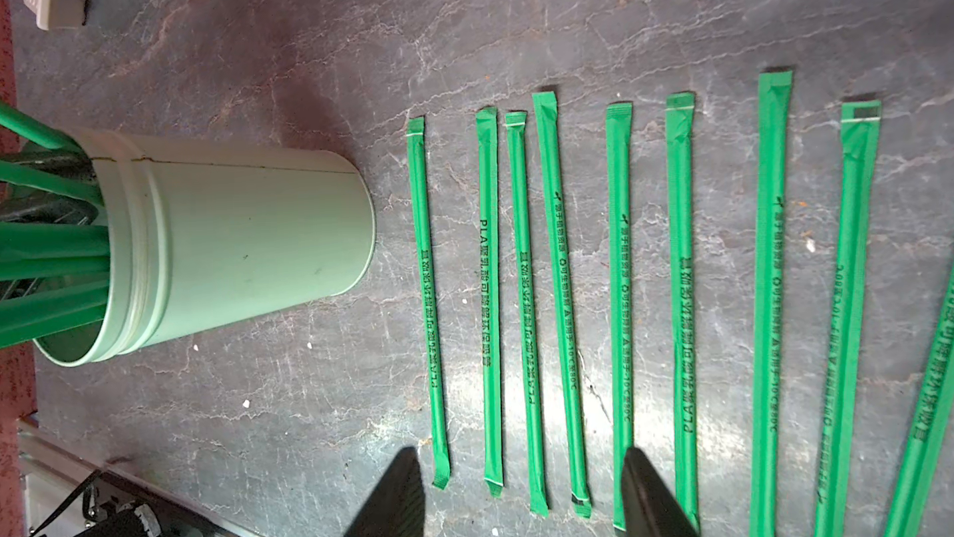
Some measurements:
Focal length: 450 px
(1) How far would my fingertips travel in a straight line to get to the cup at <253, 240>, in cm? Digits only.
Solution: 21.8
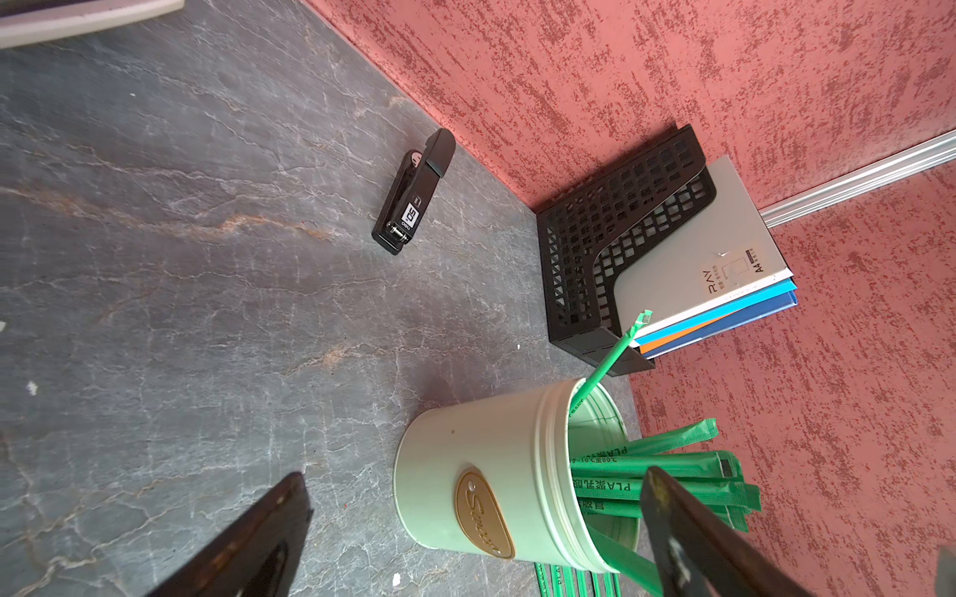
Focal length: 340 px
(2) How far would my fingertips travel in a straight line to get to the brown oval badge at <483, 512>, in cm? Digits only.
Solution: 13.9
